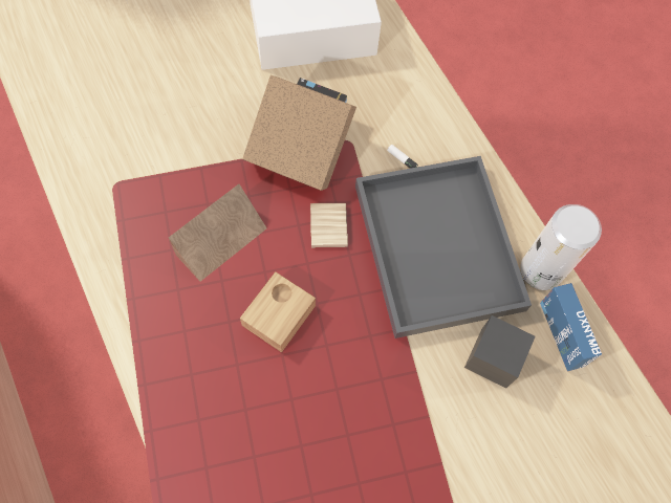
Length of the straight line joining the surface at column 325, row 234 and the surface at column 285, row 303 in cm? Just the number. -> 10.8
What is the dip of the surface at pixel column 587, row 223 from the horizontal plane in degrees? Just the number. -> 0
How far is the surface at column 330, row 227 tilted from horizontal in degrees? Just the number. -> 0
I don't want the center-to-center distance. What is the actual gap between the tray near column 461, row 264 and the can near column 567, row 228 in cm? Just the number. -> 0.8
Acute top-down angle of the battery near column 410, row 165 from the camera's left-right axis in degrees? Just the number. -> 42
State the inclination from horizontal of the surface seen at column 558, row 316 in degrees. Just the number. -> 90
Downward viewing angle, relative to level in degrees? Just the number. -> 67
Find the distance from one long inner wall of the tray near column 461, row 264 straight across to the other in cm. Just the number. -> 15.1
